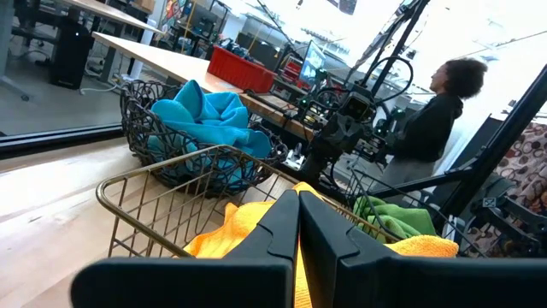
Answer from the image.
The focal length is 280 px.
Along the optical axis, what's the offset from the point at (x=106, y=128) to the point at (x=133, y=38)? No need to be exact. Looks like 300 centimetres.
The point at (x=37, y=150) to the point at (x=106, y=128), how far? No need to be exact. About 13 centimetres, straight-line.
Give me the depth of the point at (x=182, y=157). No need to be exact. Roughly 28 centimetres from the viewpoint.
